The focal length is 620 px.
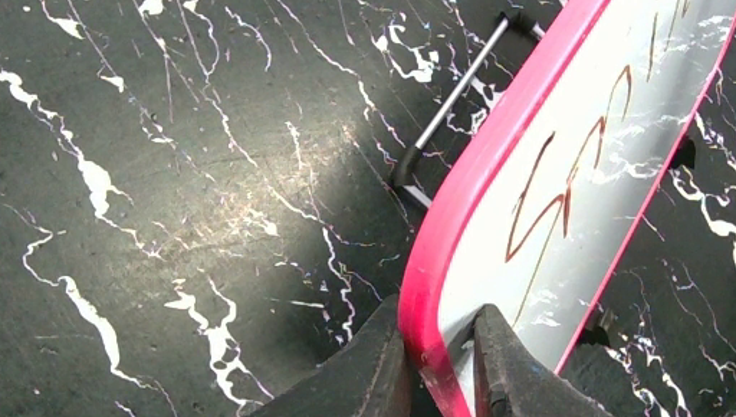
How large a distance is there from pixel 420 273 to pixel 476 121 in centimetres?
29.8

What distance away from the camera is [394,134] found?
1.218 feet

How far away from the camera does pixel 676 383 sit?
400 mm

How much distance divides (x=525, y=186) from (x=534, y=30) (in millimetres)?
316

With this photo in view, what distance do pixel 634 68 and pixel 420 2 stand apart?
23.8 centimetres

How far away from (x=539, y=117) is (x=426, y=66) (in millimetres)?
282

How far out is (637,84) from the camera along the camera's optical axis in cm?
18.8

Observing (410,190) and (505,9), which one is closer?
(410,190)

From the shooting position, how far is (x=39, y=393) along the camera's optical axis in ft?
0.971

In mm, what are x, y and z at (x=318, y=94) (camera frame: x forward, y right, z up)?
(362, -26, 64)

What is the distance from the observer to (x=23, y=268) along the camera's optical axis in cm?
30.4

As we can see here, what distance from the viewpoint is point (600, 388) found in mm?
380

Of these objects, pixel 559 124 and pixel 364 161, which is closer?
pixel 559 124

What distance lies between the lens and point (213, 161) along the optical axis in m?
0.338

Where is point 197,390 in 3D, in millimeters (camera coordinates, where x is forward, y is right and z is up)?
(315, -82, -90)

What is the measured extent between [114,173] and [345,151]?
0.118 meters

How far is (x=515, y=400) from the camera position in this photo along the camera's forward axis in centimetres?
8.1

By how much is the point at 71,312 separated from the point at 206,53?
147mm

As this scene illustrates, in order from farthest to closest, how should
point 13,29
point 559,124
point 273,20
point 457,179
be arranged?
point 273,20, point 13,29, point 559,124, point 457,179

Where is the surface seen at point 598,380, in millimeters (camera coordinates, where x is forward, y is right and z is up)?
(382, 149, -111)

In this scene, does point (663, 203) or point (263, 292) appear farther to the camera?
point (663, 203)

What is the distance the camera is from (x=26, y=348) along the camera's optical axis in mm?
298

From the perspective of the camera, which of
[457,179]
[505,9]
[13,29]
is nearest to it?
[457,179]
